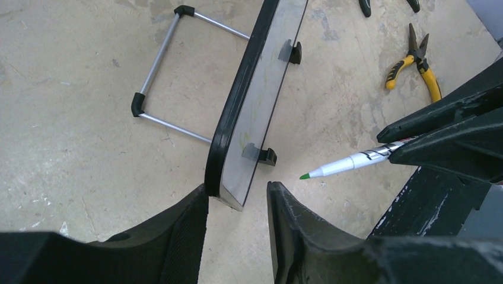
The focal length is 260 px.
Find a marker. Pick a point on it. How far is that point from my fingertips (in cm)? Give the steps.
Where the fingertips would meet: at (241, 186), depth ≈ 14.8 cm
Marker: at (365, 158), depth ≈ 16.4 cm
Ahead = object depth - fingertip depth = 16.4 - 14.8 = 1.6 cm
Right of the fingertips ≈ 7.9 cm
Down from the fingertips ≈ -1.5 cm
Distance = sqrt(ahead^2 + right^2 + down^2) = sqrt(1.6^2 + 7.9^2 + (-1.5)^2) = 8.2 cm
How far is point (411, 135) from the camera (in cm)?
16.8
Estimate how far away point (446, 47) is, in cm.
47.2
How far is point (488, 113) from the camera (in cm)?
14.4
